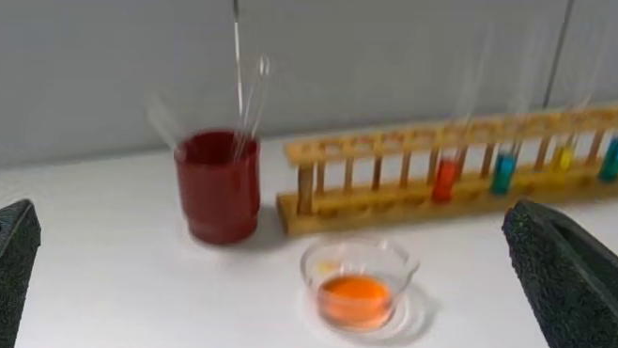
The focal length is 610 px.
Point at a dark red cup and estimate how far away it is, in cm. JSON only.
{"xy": [219, 181], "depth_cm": 54.1}
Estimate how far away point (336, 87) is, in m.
0.74
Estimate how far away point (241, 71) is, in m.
0.72
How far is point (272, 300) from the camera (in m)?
0.52
